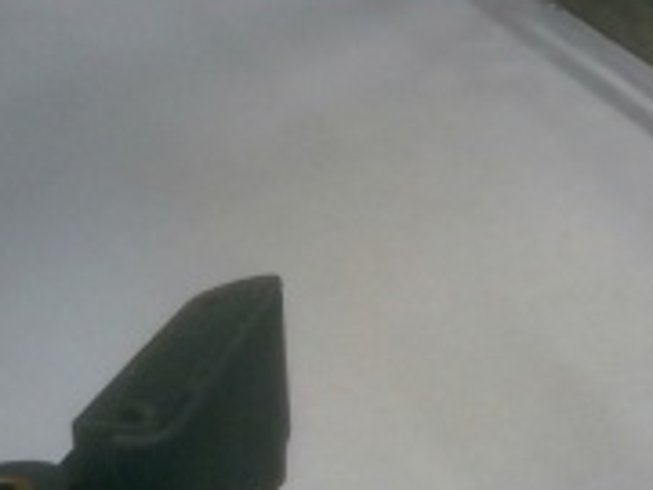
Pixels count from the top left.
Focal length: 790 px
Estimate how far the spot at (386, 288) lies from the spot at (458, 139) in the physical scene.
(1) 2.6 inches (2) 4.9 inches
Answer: (1) 2.6 inches
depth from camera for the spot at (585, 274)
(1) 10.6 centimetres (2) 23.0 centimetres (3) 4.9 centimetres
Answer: (2) 23.0 centimetres
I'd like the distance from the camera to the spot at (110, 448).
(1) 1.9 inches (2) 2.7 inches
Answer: (2) 2.7 inches
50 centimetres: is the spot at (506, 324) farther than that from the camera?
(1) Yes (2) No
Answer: (2) No
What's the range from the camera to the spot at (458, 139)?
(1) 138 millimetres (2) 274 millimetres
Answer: (2) 274 millimetres
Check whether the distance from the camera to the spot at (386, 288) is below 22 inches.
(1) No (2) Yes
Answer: (2) Yes
